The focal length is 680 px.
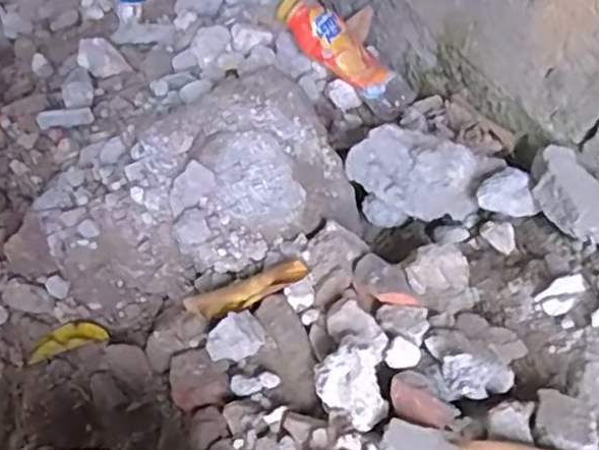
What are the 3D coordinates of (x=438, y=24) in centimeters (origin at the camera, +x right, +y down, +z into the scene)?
(15.1, -21.8, 75.0)

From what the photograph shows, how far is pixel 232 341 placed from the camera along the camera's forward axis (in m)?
0.56

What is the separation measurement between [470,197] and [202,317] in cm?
30.5

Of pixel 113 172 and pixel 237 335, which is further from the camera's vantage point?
pixel 113 172

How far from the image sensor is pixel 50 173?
0.74 metres

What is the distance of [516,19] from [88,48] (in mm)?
513

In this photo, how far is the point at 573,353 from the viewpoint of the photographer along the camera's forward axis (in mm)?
567

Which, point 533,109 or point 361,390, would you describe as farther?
point 533,109

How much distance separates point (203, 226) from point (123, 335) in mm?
157

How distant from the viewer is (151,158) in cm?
67.3

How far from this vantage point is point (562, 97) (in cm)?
66.4

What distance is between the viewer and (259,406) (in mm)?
552

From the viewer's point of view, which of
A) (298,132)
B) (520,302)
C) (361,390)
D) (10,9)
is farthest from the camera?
(10,9)

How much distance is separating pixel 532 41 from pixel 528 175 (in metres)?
0.13

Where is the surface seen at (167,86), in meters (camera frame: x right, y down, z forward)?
(-0.157, -0.165, 0.798)

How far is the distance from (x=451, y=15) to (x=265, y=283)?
1.178ft

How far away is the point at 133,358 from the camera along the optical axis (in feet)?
2.11

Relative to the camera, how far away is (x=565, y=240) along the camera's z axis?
64.9cm

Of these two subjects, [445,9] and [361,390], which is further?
[445,9]

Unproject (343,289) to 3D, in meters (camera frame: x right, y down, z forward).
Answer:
(0.038, 0.056, 0.595)

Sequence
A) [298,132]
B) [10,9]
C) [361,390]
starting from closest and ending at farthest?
1. [361,390]
2. [298,132]
3. [10,9]

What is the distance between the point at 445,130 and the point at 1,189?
499 mm

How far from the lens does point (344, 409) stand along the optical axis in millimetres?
510
